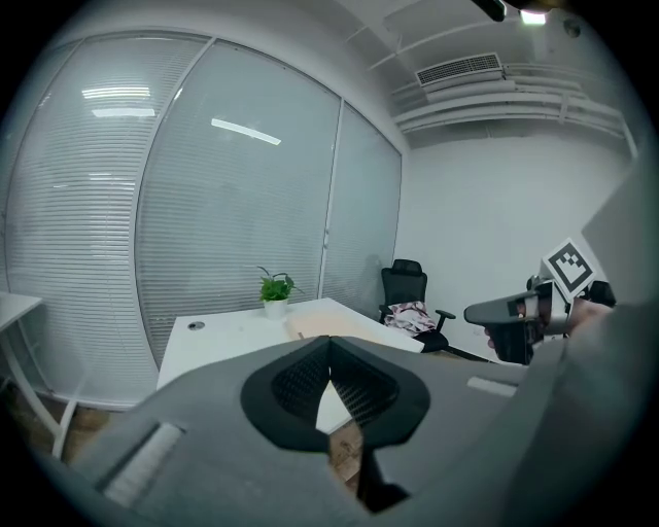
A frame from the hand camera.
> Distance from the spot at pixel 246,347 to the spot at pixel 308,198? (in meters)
~0.886 meters
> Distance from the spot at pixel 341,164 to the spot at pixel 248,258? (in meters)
~0.957 meters
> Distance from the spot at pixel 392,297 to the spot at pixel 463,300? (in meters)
~0.854 meters
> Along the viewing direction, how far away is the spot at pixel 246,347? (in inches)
That's 16.5 inches.
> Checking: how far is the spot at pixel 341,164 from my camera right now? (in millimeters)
1084 millimeters or so.
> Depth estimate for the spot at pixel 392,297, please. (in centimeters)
The depth is 150.0 centimeters.
